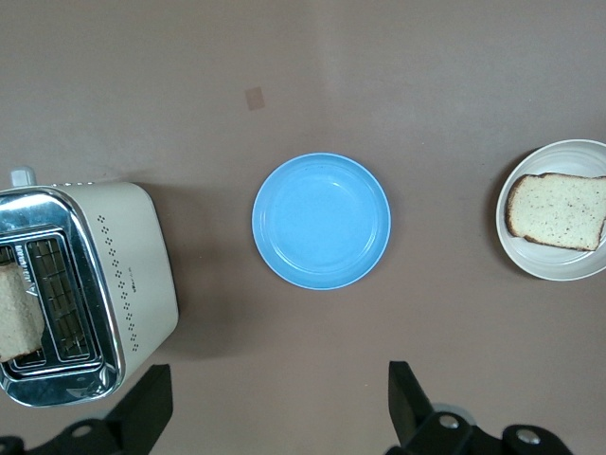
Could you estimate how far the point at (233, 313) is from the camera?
23.0 inches.
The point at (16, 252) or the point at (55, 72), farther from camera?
The point at (55, 72).
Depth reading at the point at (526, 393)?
22.8 inches.
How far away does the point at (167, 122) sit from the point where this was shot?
21.2 inches.
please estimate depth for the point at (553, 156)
20.1 inches.
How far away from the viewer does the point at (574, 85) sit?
19.7 inches.
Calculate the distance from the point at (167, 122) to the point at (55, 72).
7.1 inches.
